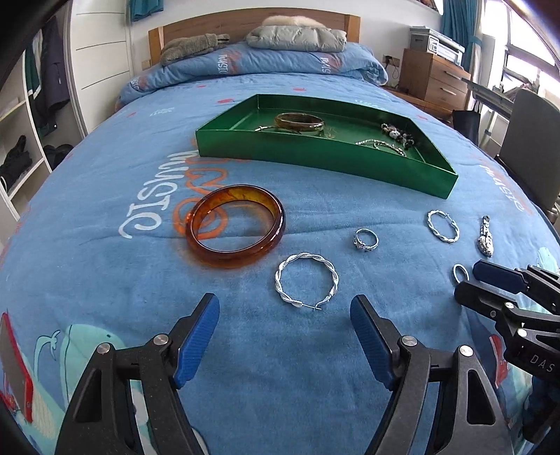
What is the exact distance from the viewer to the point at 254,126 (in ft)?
0.980

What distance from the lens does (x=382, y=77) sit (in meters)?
0.941

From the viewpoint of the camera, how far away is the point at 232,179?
7.84 inches

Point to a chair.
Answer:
[532,140]

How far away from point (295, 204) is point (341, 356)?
120mm

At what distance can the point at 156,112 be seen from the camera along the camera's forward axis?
0.432 metres

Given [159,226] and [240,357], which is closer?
[240,357]

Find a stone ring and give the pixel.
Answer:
(366,240)

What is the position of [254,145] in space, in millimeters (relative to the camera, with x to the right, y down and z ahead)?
(-32, -97, 210)

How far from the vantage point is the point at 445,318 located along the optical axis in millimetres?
110

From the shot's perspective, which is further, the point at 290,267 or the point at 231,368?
the point at 290,267

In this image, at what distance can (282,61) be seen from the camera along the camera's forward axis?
840 mm

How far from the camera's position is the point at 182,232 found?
6.17 inches

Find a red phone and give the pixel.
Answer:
(14, 361)

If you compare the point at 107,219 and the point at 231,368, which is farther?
the point at 107,219

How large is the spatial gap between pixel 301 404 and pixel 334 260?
9.4 centimetres

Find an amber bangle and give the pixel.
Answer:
[235,226]

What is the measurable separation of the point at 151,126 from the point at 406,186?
47.6 centimetres

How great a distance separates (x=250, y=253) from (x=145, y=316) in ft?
0.278

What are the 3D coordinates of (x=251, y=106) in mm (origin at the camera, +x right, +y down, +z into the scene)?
(-60, -240, 336)

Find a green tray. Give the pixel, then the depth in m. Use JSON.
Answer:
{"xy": [315, 159], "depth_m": 0.208}

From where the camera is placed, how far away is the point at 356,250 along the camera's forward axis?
0.148 meters
